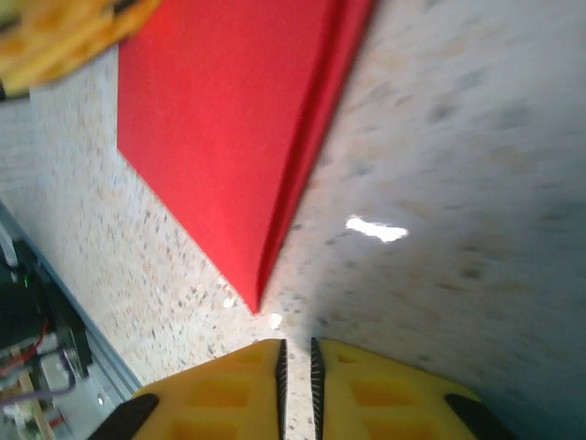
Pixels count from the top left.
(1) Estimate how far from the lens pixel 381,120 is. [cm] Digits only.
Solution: 6.4
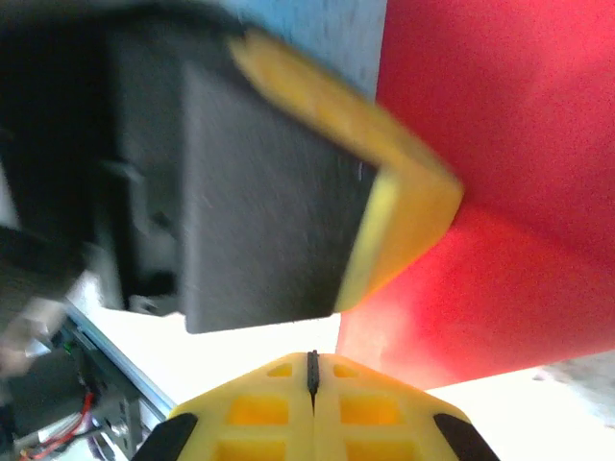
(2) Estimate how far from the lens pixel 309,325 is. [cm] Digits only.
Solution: 14.8
